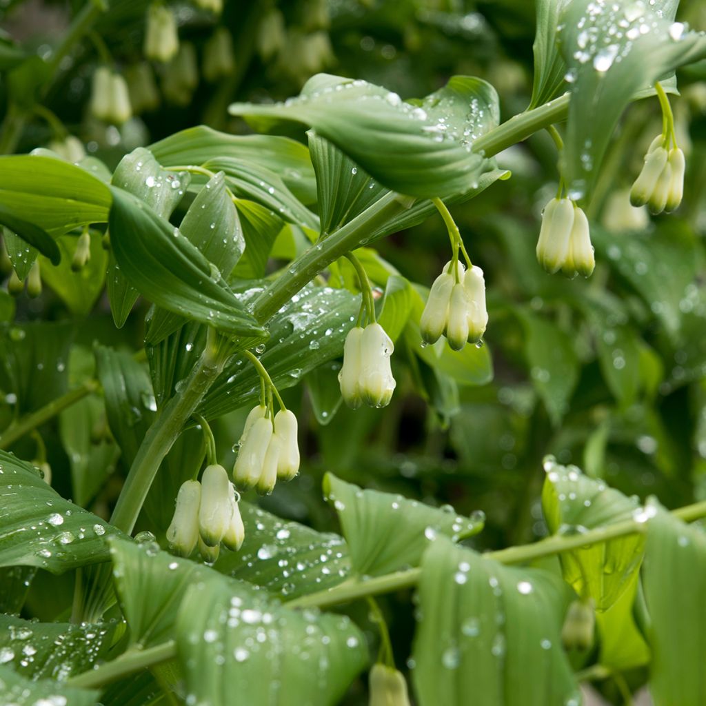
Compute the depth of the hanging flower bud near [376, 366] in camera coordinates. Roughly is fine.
Approximately 332 millimetres
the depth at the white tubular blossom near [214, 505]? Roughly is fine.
Approximately 332 millimetres
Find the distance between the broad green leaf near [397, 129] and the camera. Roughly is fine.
Approximately 285 millimetres
